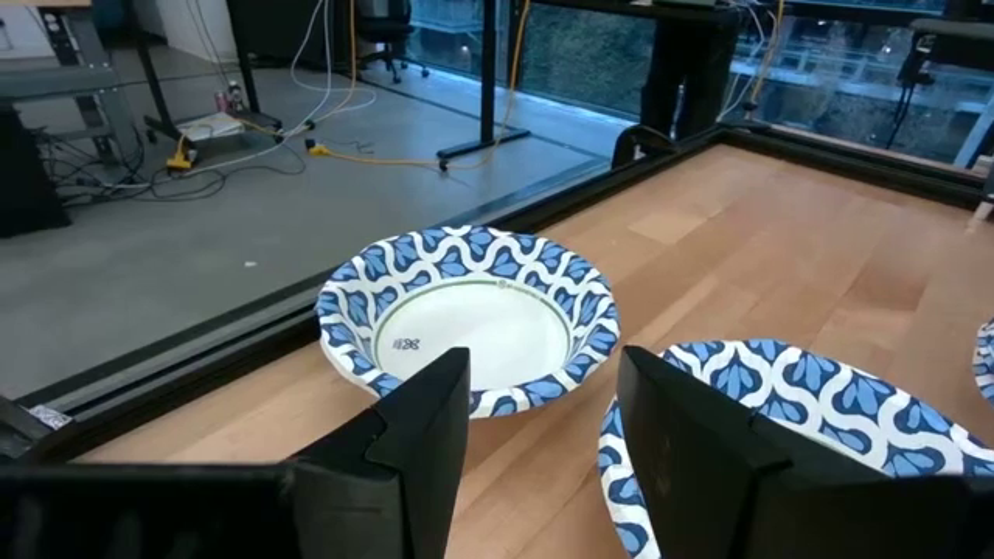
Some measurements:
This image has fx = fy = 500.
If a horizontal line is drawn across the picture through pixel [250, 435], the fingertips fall above it.
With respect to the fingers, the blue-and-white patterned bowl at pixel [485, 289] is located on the left.
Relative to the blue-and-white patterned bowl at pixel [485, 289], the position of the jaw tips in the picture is lower.
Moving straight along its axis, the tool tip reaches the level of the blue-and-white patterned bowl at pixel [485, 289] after 25.1 cm.
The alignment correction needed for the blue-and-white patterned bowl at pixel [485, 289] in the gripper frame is 2.3 cm to the left and 7.4 cm down.
